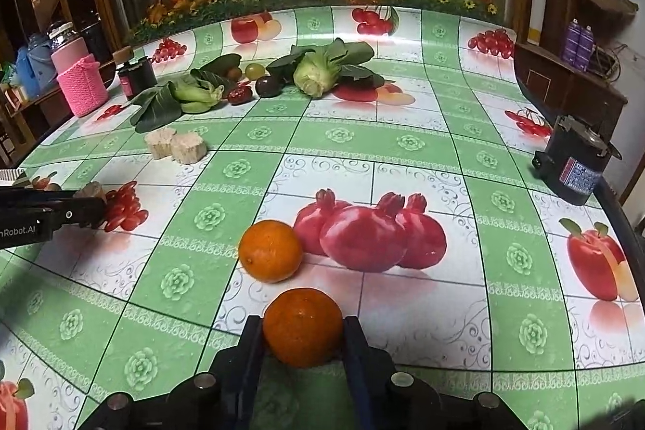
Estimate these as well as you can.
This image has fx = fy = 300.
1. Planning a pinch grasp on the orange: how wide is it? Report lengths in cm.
Around 3.1 cm, I'd say.
